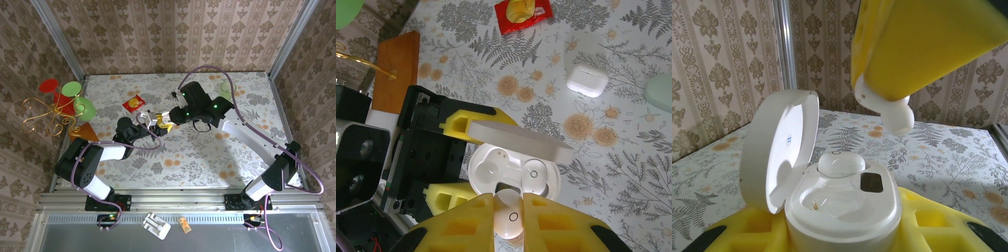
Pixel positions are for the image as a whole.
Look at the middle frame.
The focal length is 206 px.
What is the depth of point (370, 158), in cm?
10.3
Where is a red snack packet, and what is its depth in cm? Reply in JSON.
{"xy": [523, 13], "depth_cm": 38.6}
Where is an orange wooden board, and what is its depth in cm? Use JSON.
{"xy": [398, 68], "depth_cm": 48.2}
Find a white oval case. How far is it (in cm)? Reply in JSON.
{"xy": [587, 80], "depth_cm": 31.2}
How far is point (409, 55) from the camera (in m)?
0.479
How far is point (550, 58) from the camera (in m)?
0.365
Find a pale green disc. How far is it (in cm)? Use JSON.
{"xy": [660, 92], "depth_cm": 27.0}
